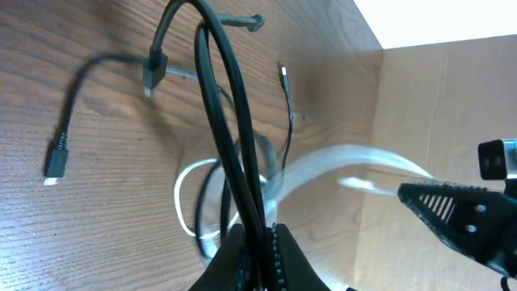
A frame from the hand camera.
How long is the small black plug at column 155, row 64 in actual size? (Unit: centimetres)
4.1 centimetres
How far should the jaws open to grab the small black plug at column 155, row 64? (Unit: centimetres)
2.0 centimetres
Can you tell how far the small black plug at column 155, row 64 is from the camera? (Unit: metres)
0.240 metres
